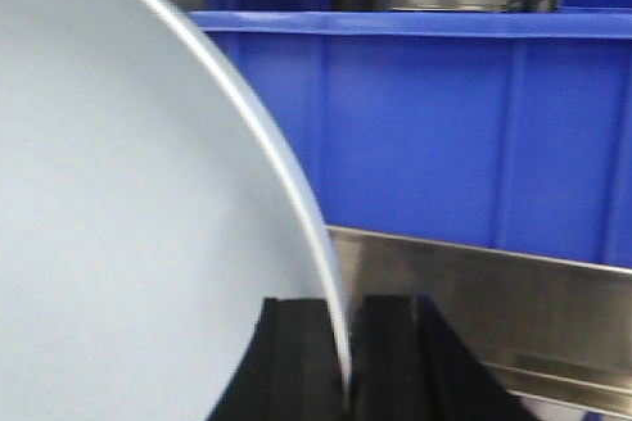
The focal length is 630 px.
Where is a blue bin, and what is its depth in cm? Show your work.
Location: (514, 131)
Endpoints: (453, 241), (457, 14)
Span in the image = √((457 - 453)² + (241 - 14)²) = 227 px
Actual span ≈ 15.5 cm
Depth = focal length · actual span / span in the image = 630 · 15.5 / 227 = 43.0 cm
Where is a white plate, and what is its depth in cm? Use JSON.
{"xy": [123, 207], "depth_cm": 15.2}
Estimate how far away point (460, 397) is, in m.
0.082
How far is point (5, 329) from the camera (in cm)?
17.2
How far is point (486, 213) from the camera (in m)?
0.430
